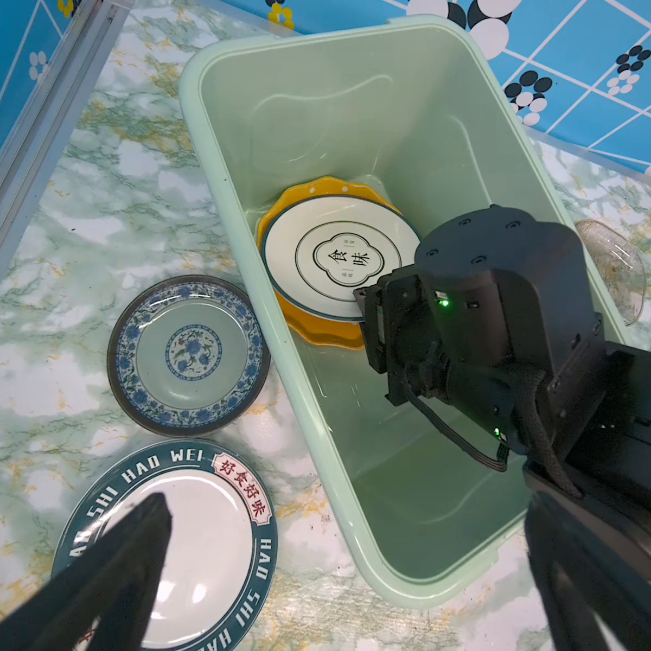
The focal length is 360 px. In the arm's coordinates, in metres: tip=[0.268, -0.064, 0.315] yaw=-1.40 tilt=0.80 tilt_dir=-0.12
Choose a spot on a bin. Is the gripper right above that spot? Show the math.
Bin: at (197, 97)
Going straight down, the gripper lands at: (257, 446)
Offset right in the image ~ -0.066 m
Offset up in the image ~ 0.215 m
Image right, in the arm's axes = (cos(yaw), sin(yaw)) = (cos(-1.40), sin(-1.40)) = (0.170, -0.985)
Image up, in the arm's axes = (-sin(yaw), cos(yaw)) = (0.985, 0.170)
Move = offset right * image right + offset up * image up = -0.066 * (0.170, -0.985) + 0.215 * (0.985, 0.170) = (0.201, 0.102) m
New position = tip + move = (0.268, -0.064) + (0.201, 0.102) = (0.469, 0.038) m
Distance to move = sqrt(0.201**2 + 0.102**2) = 0.225 m
Lined up (within 0.02 m)? 0.225 >= 0.02, so no
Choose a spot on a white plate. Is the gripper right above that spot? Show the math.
White plate: at (338, 260)
Going straight down, the gripper lands at: (257, 446)
Offset right in the image ~ 0.079 m
Offset up in the image ~ 0.191 m
Image right, in the arm's axes = (cos(yaw), sin(yaw)) = (cos(-1.40), sin(-1.40)) = (0.170, -0.985)
Image up, in the arm's axes = (-sin(yaw), cos(yaw)) = (0.985, 0.170)
Move = offset right * image right + offset up * image up = 0.079 * (0.170, -0.985) + 0.191 * (0.985, 0.170) = (0.202, -0.045) m
New position = tip + move = (0.268, -0.064) + (0.202, -0.045) = (0.470, -0.109) m
Distance to move = sqrt(0.202**2 + (-0.045)**2) = 0.207 m
Lined up (within 0.02 m)? 0.207 >= 0.02, so no
